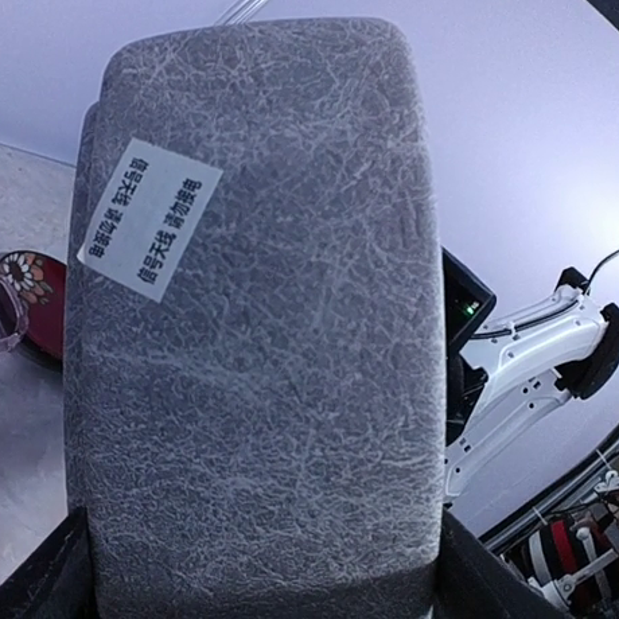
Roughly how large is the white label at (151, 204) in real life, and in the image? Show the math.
Actual size ≈ 2.4 cm
Edges: (116, 280), (176, 154)
Size in the image = √((176 - 116)² + (280 - 154)²) = 140 px
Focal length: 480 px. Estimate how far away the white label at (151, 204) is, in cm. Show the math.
Distance from the camera = focal length × actual size / size in the image = 480 × 2.4 / 140 = 8.2 cm
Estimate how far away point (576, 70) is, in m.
0.604
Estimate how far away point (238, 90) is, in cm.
8.1
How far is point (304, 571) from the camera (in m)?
0.070
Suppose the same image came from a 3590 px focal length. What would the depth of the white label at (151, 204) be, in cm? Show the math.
Distance from the camera = focal length × actual size / size in the image = 3590 × 2.4 / 140 = 61.5 cm
